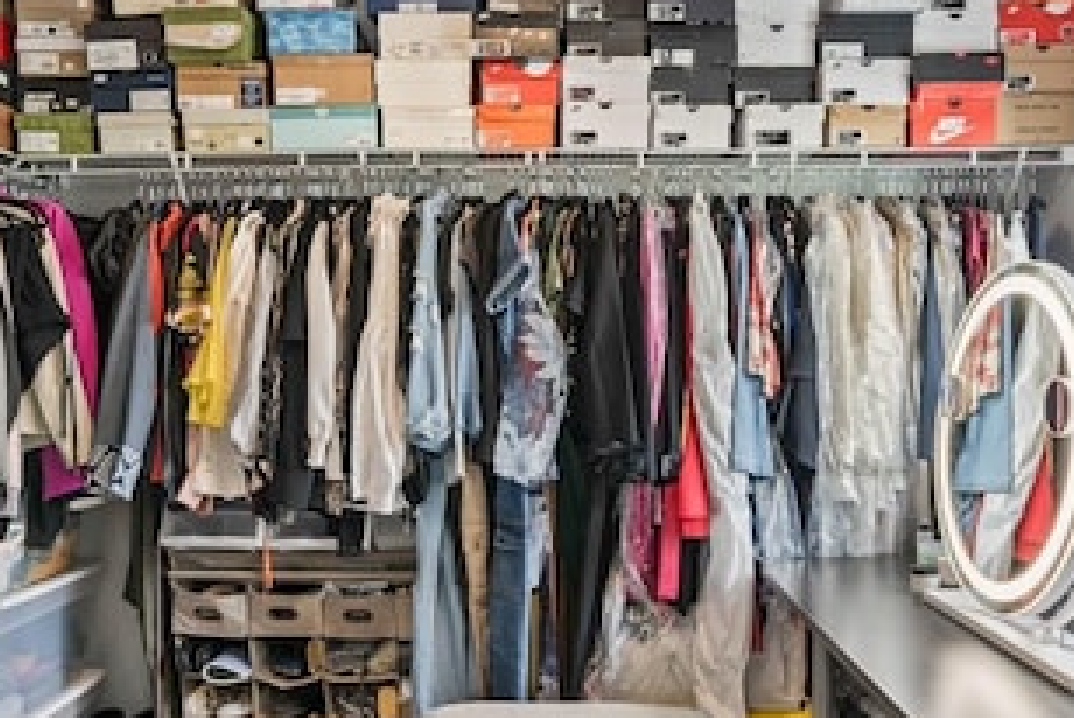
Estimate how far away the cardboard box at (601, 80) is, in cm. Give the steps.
Edge pixels: (561, 80), (650, 80)
True size ≈ 24.5 cm
Size in the image = 650 - 561 = 89 px
Focal length ≈ 1050 px
Depth = focal length · true size / size in the image = 1050 · 24.5 / 89 = 289.0 cm
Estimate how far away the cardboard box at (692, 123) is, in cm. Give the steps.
Edge pixels: (651, 125), (733, 128)
True size ≈ 23.0 cm
Size in the image = √((733 - 651)² + (128 - 125)²) = 82 px
Depth = focal length · true size / size in the image = 1050 · 23.0 / 82 = 294.5 cm
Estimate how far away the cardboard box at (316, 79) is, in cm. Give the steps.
Edge pixels: (270, 81), (375, 79)
True size ≈ 28.7 cm
Size in the image = √((375 - 270)² + (81 - 79)²) = 105 px
Depth = focal length · true size / size in the image = 1050 · 28.7 / 105 = 287.0 cm
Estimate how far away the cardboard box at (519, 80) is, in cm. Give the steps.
Edge pixels: (477, 82), (561, 82)
True size ≈ 23.2 cm
Size in the image = 561 - 477 = 84 px
Depth = focal length · true size / size in the image = 1050 · 23.2 / 84 = 290.0 cm
